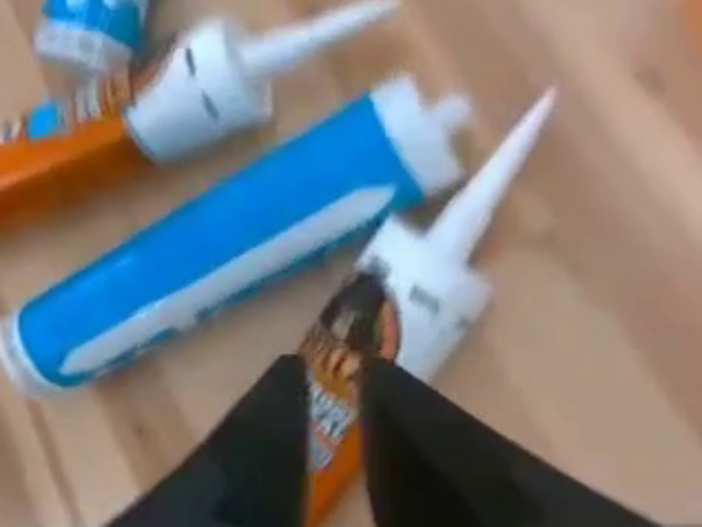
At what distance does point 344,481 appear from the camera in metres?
0.273

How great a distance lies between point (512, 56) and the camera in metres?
0.304

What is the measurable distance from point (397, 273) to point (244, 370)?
10.1 cm

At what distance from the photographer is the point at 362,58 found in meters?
0.323

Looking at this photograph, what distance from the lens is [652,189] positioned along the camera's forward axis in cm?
28.4

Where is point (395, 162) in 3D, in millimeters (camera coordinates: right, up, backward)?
(15, 37, -269)

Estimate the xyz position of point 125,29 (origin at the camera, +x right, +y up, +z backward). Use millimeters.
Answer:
(-108, 111, -329)

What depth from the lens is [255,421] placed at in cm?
8.0

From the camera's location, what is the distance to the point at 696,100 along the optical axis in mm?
283

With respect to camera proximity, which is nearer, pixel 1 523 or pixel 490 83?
pixel 490 83

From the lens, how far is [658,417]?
27.5 centimetres

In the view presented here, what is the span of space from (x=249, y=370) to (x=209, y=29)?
150 mm

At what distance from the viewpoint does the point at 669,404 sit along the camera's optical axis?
10.81 inches

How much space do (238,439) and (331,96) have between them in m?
0.267

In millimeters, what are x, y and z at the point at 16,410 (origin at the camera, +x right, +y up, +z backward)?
(-176, -78, -360)

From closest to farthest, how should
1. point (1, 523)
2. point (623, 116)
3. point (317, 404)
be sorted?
1. point (317, 404)
2. point (623, 116)
3. point (1, 523)

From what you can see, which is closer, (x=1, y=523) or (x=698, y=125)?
(x=698, y=125)

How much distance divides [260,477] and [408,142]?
21.2 cm

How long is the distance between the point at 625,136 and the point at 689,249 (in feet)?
0.159

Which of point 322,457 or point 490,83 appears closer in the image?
point 322,457

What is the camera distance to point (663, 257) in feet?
0.920

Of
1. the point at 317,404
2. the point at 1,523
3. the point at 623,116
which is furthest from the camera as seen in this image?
the point at 1,523

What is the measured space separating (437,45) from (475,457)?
266 mm
